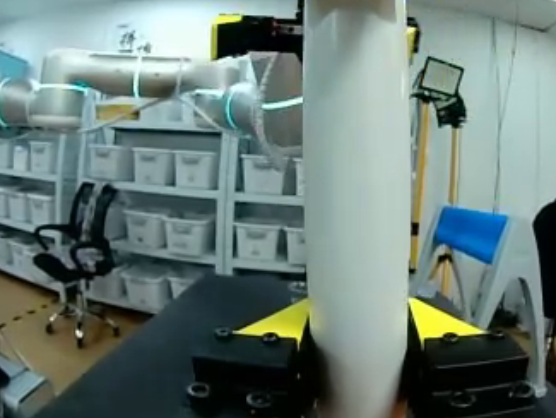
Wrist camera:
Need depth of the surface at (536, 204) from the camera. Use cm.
Roughly 248.3cm from the viewpoint.
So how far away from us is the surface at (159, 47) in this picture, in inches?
About 111.7in.
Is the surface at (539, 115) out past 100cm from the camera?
Yes
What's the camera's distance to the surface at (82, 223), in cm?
Roughly 218.7cm from the viewpoint.
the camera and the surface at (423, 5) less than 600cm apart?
Yes
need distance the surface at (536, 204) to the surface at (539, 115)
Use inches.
It's about 31.4in.
